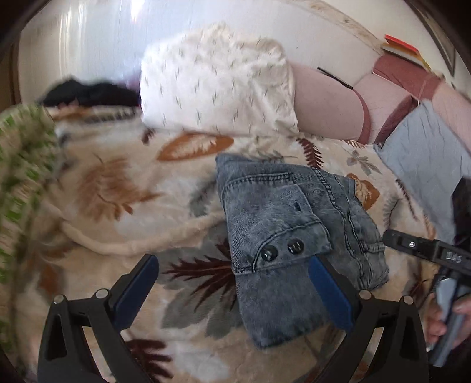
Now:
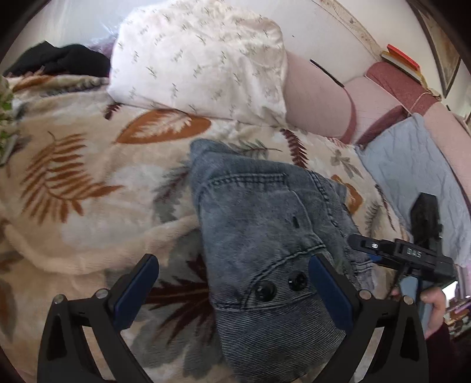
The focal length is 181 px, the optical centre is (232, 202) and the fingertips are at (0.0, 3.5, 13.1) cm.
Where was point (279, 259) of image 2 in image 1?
[281, 230]
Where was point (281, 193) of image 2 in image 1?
[287, 187]
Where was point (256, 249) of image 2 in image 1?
[262, 224]
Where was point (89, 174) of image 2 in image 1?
[136, 186]
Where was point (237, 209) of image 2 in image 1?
[249, 199]
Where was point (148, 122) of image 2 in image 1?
[181, 144]
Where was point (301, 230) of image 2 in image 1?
[302, 212]
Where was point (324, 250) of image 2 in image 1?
[319, 225]
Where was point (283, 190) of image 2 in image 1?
[289, 184]
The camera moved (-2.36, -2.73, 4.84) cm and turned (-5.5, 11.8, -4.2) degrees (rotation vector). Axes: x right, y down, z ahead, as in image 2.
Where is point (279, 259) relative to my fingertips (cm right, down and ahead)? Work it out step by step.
Same point in image 1: (281, 230)
Lens distortion: small
Without the rotation = (281, 230) rotated by (5.5, -11.8, 4.2) degrees = (241, 214)
Shift in y = 214 − 259 = -45 px
Pixels from centre = 214 − 202 = 12 px
Depth = (focal length × move down − pixels from centre × move ahead) ÷ shift = (181 × (-2.73) − 12 × 4.84) ÷ (-45) = (-494.13 − 58.08) ÷ (-45) = -552.21 ÷ (-45) = 12.3 cm
Right of the camera ≈ 3.4 cm
Down from the camera ≈ 4.1 cm
From the fingertips = (right, down, depth) − fingertips = (3.4, 4.1, 12.3) − (0.0, 3.5, 13.1) = (3.4, 0.6, -0.8) cm
Between the fingers? maybe
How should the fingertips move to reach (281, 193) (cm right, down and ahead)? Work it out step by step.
Same point in image 1: (287, 187)
Lens distortion: small
Without the rotation = (287, 187) rotated by (5.5, -11.8, 4.2) degrees = (250, 173)
Shift in x = 250 − 281 = -31 px
Pixels from centre = 250 − 232 = 18 px
Depth = (focal length × move right − pixels from centre × move ahead) ÷ shift = (181 × (-2.36) − 18 × 4.84) ÷ (-31) = (-427.16 − 87.12) ÷ (-31) = -514.28 ÷ (-31) = 16.6 cm
Right of the camera = (x − centre x) × depth ÷ focal length = (281 − 232) × 16.6 ÷ 181 = 4.5 cm
Down from the camera = (y − centre y) × depth ÷ focal length = (193 − 202) × 16.6 ÷ 181 = -0.8 cm
From the fingertips = (right, down, depth) − fingertips = (4.5, -0.8, 16.6) − (0.0, 3.5, 13.1) = (4.5, -4.3, 3.5) cm
Between the fingers? no
